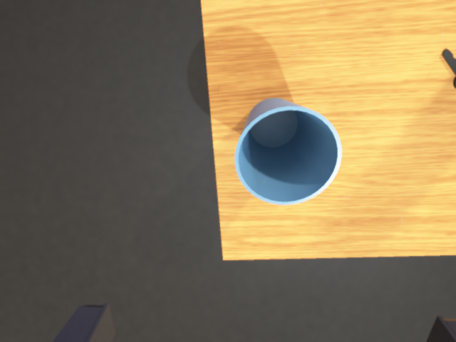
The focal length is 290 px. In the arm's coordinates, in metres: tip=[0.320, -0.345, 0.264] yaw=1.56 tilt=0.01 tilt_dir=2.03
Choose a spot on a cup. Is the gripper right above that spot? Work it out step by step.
Cup: pixel (286, 152)
Where the gripper would land: (248, 126)
Offset right in the picture ≈ 0.046 m
Offset up in the picture ≈ -0.039 m
Picture right, in the arm's axes = (cos(yaw), sin(yaw)) = (cos(1.56), sin(1.56)) = (0.011, 1.000)
Picture up, in the arm's axes = (-sin(yaw), cos(yaw)) = (-1.000, 0.011)
Move = offset right × picture right + offset up × picture up = 0.046 × (0.011, 1.000) + (-0.039) × (-1.000, 0.011) = (0.040, 0.046) m
Goal = tip + move = (0.320, -0.345) + (0.040, 0.046) = (0.360, -0.299) m
Distance to move = √(0.040² + 0.046²) = 0.061 m
Lined up (within 0.02 m)? 0.061 ≥ 0.02, so no
